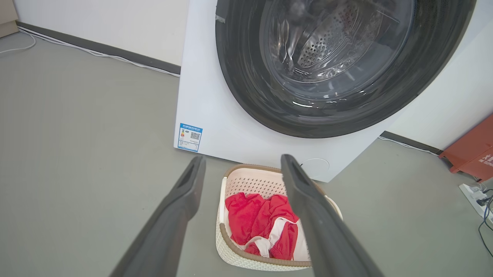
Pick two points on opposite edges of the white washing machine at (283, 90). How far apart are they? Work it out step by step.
Real span ≈ 60.0 cm
Edges: (179, 90), (422, 90)
Span in pixels = 422 − 179 = 243 px
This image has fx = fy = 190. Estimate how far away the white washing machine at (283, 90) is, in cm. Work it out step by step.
Depth = focal length × real span ÷ span in pixels = 190 × 60.0 ÷ 243 = 46.9 cm
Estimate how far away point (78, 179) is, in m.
0.477
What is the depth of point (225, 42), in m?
0.398
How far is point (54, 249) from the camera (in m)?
0.364
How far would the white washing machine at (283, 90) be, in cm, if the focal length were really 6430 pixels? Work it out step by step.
Depth = focal length × real span ÷ span in pixels = 6430 × 60.0 ÷ 243 = 1587.7 cm
